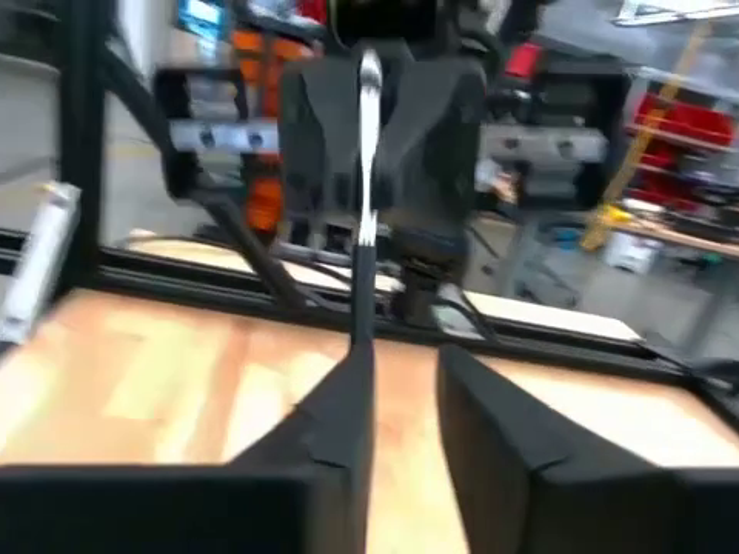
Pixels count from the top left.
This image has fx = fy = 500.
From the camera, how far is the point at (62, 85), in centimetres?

41.6cm

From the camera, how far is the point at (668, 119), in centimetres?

417.2cm

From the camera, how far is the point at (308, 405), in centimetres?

7.5cm

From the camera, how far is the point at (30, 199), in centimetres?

269.9cm

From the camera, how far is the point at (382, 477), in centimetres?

36.5cm

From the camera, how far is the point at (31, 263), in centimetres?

42.1cm

